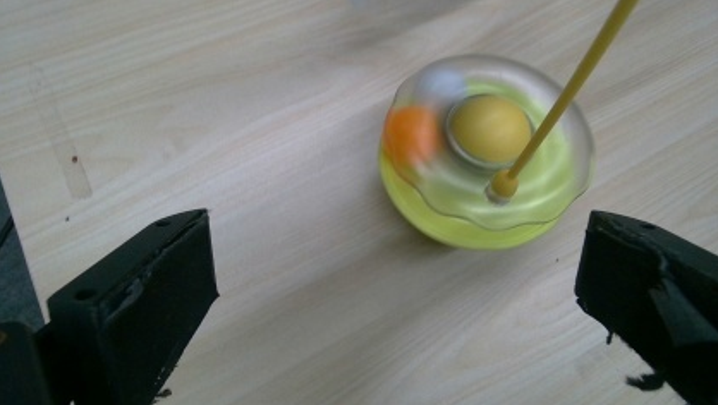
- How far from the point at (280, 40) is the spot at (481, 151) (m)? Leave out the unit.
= 0.148
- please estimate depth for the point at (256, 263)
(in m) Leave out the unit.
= 0.185
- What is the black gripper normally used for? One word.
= Grasping
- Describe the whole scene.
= A round, yellow-green object with a clear, wavy-edged top sits on a light wood-grain surface. It has a yellow dome in the middle and a blurry orange shape beside it, and a thin yellow stick rises from it. Black gripper fingers reach in from the lower left and lower right.
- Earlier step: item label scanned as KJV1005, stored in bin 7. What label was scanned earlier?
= KJV1005
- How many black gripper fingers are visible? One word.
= Two
